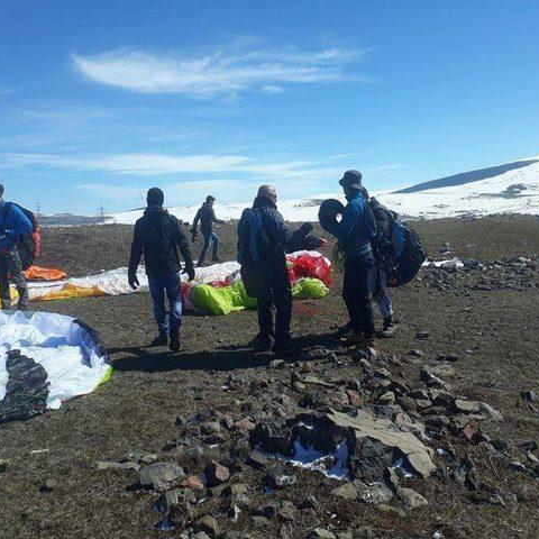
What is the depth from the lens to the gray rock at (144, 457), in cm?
418.8
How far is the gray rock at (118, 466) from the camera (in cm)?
407.0
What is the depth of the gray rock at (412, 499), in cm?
350.6
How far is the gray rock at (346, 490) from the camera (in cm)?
356.6
